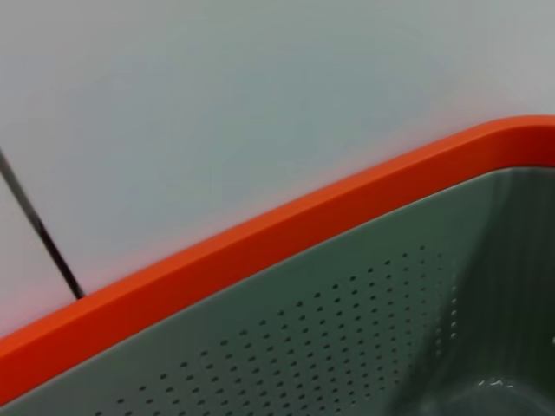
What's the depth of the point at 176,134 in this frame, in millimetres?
About 193 millimetres from the camera.
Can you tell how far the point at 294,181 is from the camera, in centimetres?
22.6 centimetres, roughly.
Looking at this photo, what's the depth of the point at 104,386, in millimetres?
218 millimetres.
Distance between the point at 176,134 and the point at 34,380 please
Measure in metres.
About 0.107 metres.
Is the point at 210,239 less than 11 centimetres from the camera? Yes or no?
No
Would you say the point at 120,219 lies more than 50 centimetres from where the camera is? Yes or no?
No
